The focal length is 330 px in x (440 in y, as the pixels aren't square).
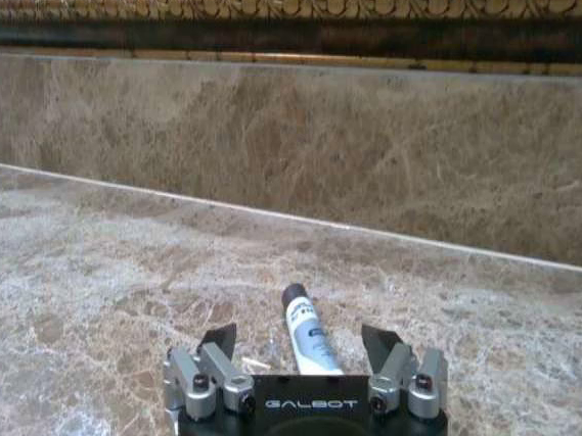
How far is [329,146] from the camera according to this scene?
1.064ft

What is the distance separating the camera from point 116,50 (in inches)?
14.72

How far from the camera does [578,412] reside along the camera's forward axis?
20.0cm

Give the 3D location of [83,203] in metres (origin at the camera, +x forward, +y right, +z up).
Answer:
(0.406, -0.258, 0.013)

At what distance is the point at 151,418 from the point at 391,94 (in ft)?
0.86

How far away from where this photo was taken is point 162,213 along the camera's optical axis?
38.2cm

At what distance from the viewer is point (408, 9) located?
10.29 inches

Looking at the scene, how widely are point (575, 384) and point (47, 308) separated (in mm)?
394

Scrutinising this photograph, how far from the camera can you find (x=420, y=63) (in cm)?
27.9

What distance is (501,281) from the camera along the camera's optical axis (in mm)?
281

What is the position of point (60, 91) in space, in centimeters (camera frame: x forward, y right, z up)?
(41.6, -29.2, 12.1)

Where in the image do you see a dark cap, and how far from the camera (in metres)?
(295, 293), 0.253 metres

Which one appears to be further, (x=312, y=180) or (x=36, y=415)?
(x=312, y=180)

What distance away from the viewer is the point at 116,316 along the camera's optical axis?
26.8 cm

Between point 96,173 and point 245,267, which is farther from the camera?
point 96,173

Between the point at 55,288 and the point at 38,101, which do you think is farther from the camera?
the point at 38,101

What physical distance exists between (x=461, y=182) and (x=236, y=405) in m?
0.26

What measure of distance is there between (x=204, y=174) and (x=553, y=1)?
0.33 metres
